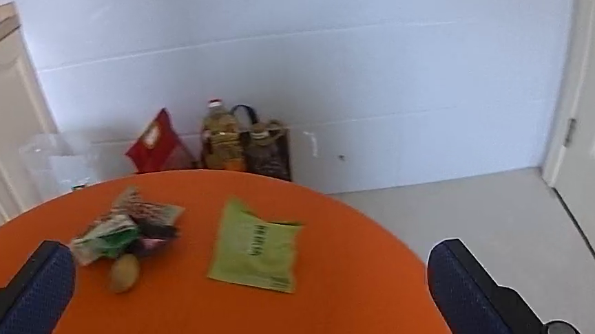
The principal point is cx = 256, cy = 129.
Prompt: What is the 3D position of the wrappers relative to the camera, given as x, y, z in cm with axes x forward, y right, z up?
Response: 40.3, -12.1, -10.5

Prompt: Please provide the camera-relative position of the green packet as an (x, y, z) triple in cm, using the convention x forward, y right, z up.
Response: 36.7, 0.5, -11.2

